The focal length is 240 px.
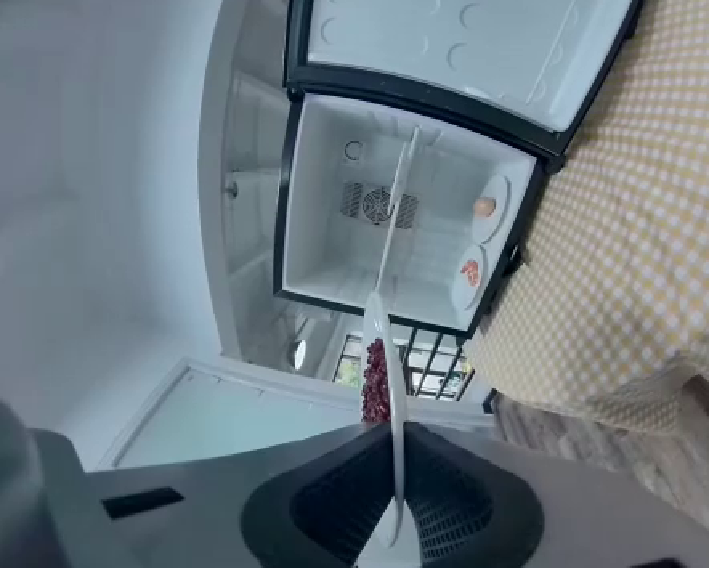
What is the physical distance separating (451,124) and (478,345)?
48.7cm

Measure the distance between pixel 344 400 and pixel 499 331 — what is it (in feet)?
4.423

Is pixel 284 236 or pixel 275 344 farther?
pixel 275 344

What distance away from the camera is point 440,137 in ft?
1.311

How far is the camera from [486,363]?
1.560ft

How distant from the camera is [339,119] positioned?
46.4 centimetres

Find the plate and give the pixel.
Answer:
[395, 382]

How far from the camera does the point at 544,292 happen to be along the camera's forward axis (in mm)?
327

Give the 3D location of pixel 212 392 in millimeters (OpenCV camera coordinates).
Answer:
(-1019, 726, 1532)

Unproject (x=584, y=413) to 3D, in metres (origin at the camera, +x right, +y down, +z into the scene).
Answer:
(0.314, 0.177, 0.215)

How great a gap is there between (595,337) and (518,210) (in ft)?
0.882

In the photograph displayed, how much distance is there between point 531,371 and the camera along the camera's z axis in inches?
12.32

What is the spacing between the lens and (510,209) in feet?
1.278

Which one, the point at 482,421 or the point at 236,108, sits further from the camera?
the point at 236,108

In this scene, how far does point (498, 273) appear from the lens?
432mm

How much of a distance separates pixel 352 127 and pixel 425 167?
0.201 metres

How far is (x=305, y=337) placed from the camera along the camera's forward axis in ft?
14.819

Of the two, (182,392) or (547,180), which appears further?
(182,392)
